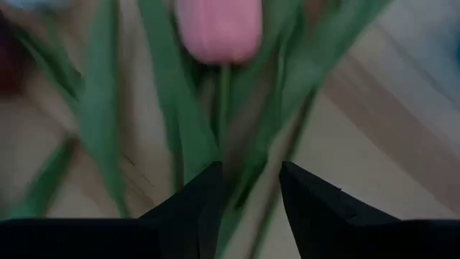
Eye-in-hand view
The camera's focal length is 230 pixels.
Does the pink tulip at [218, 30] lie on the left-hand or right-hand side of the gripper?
Left.

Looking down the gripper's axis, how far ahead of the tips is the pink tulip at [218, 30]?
0.9 cm.

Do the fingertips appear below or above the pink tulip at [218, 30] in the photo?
Below.

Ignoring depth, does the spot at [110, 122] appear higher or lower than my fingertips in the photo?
Higher.

